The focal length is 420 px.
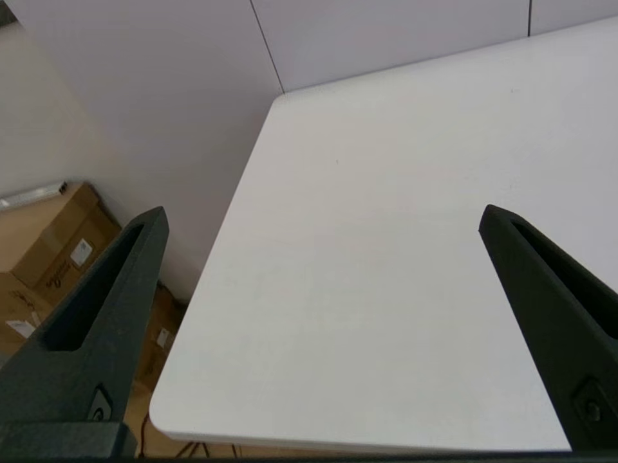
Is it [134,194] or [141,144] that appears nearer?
[141,144]

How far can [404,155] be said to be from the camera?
0.511 m

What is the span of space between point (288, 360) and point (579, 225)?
27.8 cm

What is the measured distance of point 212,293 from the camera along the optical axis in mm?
430

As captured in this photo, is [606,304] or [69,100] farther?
[69,100]

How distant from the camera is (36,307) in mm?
966

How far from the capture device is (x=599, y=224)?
35.9 cm

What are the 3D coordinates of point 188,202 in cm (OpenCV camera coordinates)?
(-29.2, -6.9, 100.2)

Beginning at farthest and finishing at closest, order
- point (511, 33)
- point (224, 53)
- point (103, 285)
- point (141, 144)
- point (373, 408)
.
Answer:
point (141, 144) > point (224, 53) > point (511, 33) > point (373, 408) > point (103, 285)

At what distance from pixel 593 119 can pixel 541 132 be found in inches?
2.15

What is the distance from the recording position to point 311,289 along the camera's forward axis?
39.8 cm

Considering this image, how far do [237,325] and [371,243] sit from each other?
0.505 ft

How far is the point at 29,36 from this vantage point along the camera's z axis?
2.411ft

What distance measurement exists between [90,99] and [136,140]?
11.5 cm

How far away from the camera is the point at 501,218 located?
0.379ft

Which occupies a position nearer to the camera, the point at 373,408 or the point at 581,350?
the point at 581,350

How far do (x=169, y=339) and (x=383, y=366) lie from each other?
1218 mm

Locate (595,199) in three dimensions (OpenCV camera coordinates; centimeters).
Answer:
(25.9, -2.9, 38.0)

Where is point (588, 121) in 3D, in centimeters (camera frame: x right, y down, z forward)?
(30.4, -12.0, 45.8)

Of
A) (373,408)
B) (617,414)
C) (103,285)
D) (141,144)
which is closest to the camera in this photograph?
(617,414)

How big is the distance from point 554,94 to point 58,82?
3.038ft

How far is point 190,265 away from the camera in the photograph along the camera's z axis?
3.976 ft

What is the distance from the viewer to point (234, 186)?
94.0 cm
